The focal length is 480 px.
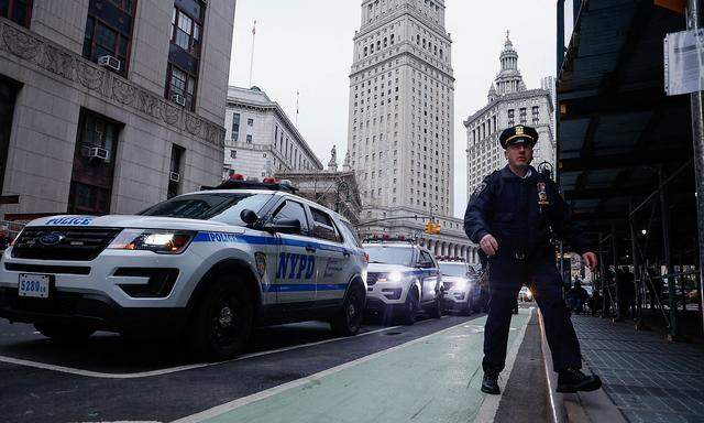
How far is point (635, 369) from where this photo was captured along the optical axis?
474cm

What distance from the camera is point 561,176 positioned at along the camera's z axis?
1010 centimetres

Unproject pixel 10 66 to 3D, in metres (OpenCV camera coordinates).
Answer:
(-11.44, -4.85, 15.95)

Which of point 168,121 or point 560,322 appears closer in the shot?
point 560,322

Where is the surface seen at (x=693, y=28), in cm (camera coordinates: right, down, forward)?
(211, -113, 294)

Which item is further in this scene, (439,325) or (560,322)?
(439,325)

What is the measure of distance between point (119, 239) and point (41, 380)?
3.96 ft

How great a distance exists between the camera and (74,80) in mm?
18188

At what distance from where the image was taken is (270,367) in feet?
15.4

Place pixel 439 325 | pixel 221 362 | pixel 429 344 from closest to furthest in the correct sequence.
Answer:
pixel 221 362
pixel 429 344
pixel 439 325

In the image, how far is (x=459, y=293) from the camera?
15492 millimetres

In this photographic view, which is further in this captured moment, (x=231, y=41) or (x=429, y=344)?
(x=231, y=41)

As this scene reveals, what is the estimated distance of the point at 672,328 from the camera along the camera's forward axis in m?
8.10

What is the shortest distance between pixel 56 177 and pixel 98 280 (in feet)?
53.2

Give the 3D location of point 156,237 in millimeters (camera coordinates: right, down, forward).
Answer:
(-1738, 230, 4238)

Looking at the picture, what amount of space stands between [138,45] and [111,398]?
21.1m

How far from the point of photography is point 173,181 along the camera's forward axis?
23391 millimetres

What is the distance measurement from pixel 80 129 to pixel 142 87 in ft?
11.3

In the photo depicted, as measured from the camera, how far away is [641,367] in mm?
4898

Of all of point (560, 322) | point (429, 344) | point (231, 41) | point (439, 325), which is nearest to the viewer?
point (560, 322)

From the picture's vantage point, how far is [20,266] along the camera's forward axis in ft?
14.3

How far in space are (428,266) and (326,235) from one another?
18.9 ft

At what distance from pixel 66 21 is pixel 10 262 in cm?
1721
